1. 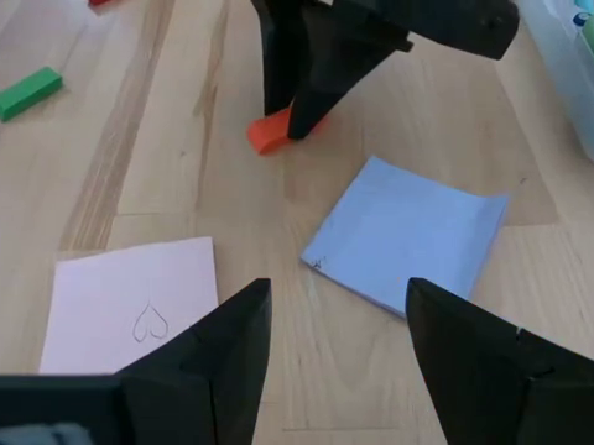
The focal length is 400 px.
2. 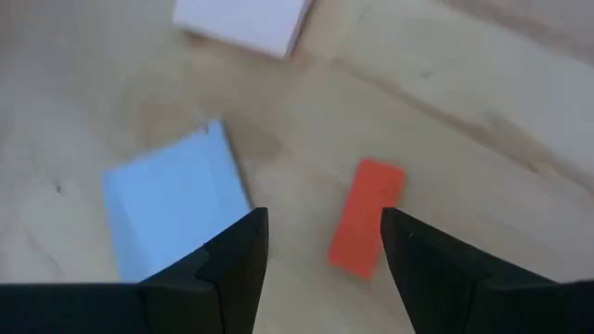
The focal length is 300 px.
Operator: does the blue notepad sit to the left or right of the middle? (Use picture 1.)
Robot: right
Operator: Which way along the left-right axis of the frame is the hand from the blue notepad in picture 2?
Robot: right
